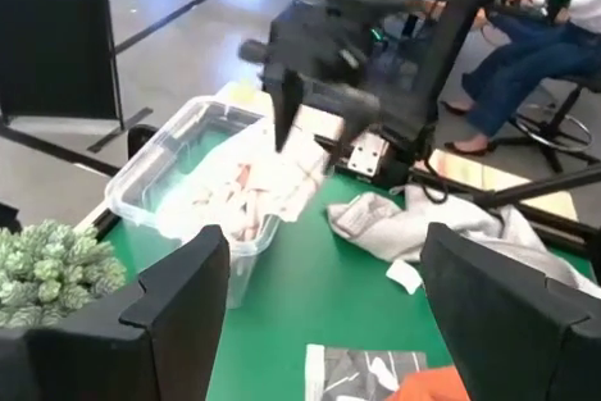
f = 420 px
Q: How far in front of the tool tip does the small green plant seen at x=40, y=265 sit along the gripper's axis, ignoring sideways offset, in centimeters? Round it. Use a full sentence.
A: Along the gripper's pointing direction, the small green plant seen at x=40, y=265 lies ahead of the fingertips by 22 centimeters.
